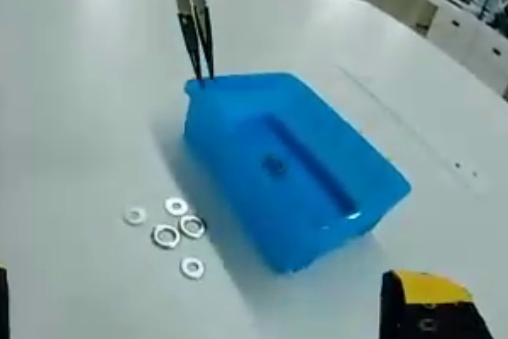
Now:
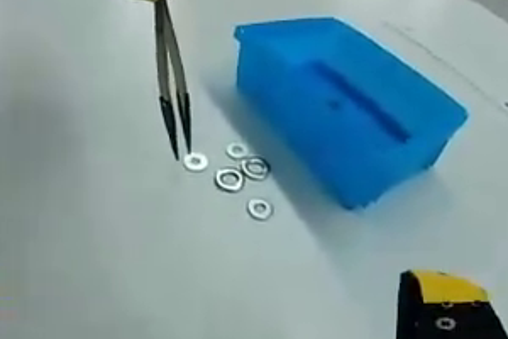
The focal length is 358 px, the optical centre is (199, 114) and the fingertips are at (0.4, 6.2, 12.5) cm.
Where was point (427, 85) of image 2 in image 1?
[374, 154]
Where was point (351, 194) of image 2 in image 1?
[283, 258]
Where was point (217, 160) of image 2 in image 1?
[156, 215]
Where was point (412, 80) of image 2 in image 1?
[359, 147]
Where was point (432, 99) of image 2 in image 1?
[377, 169]
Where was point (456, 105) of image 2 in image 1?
[400, 178]
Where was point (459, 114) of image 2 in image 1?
[402, 187]
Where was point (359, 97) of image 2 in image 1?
[305, 156]
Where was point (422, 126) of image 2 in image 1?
[364, 194]
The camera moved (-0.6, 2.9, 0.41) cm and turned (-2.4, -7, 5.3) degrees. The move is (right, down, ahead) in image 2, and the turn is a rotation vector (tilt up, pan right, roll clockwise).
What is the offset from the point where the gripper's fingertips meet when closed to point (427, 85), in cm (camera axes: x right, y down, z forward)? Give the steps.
Match in image 1: (374, 154)
Lens distortion: too large to triangulate
Depth by eye ≈ 24.3 cm
Right of the camera ≈ 18.2 cm
Down from the camera ≈ -2.3 cm
From the fingertips = (right, down, depth) - fingertips = (18.2, -2.3, 24.3) - (0.4, 6.2, 12.5) = (17.8, -8.5, 11.8) cm
Between the fingers? no
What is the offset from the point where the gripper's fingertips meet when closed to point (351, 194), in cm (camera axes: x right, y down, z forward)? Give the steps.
Match in image 1: (283, 258)
Lens distortion: too large to triangulate
Depth by eye ≈ 20.0 cm
Right of the camera ≈ 9.2 cm
Down from the camera ≈ 4.8 cm
From the fingertips = (right, down, depth) - fingertips = (9.2, 4.8, 20.0) - (0.4, 6.2, 12.5) = (8.8, -1.4, 7.5) cm
Between the fingers? no
